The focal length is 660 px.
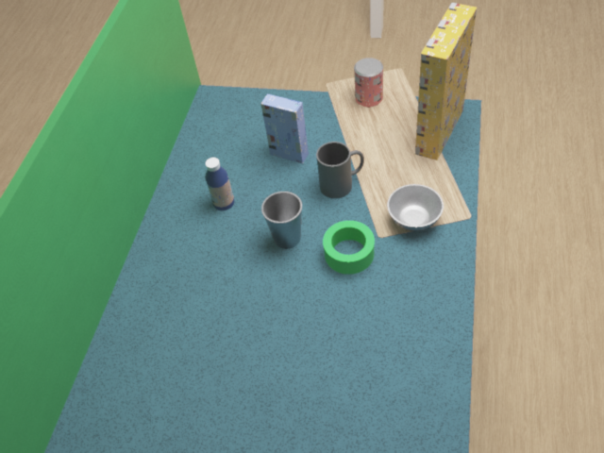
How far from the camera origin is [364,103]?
173.3 centimetres

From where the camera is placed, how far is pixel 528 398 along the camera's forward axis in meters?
1.978

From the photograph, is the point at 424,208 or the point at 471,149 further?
the point at 471,149

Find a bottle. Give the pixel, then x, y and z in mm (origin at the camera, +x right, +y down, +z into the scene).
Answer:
(219, 185), at (-188, -94, 1504)

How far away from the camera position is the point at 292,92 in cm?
181.4

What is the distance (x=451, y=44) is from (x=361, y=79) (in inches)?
12.79

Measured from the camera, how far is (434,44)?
1400mm

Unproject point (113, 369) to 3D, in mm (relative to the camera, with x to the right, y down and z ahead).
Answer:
(-383, 291, 1341)

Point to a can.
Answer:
(368, 82)

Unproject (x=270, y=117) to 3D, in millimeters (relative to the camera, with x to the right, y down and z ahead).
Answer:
(-75, -258, 1562)

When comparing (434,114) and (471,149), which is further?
(471,149)

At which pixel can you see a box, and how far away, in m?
(285, 127), 1.567 m

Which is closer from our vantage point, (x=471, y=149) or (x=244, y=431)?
(x=244, y=431)

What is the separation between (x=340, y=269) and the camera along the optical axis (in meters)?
1.422

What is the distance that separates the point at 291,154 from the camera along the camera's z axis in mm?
1635

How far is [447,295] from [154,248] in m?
0.668

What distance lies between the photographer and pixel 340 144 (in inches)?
59.96

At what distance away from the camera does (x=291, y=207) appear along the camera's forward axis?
4.820 ft

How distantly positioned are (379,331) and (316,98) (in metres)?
0.730

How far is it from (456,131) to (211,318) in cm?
77.3
